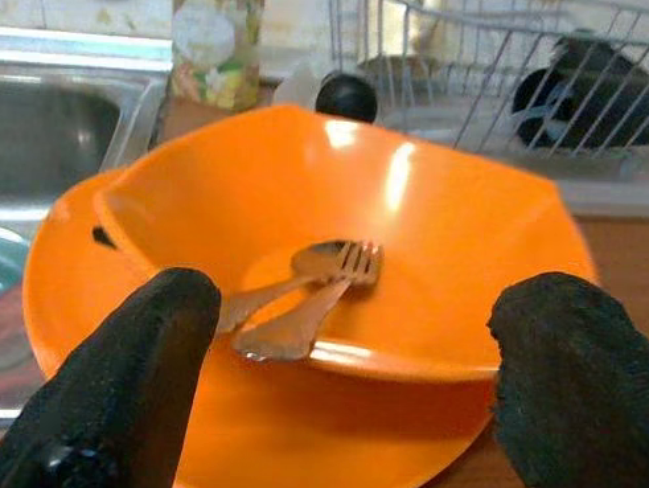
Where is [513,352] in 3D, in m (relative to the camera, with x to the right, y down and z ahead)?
(0.033, 0.019, 0.095)

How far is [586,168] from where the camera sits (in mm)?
433

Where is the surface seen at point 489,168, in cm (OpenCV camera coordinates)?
(8.6, -3.9, 27.6)

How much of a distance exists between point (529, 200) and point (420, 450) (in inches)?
5.27

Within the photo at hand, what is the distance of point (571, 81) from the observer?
15.59 inches

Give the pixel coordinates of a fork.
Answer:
(308, 310)

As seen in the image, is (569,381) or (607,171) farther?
(607,171)

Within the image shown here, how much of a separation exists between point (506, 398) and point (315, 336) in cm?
6.2

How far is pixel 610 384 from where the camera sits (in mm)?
69

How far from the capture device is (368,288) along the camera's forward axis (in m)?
0.266

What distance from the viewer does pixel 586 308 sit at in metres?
0.084

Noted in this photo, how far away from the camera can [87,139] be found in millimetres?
497

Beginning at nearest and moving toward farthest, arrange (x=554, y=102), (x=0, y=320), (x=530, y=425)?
(x=530, y=425), (x=0, y=320), (x=554, y=102)

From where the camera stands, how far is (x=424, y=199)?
28.6cm

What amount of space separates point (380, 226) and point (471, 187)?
5.2cm

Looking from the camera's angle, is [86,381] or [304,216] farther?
[304,216]

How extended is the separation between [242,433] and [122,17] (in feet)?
1.753

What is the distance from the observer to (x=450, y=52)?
2.038 feet
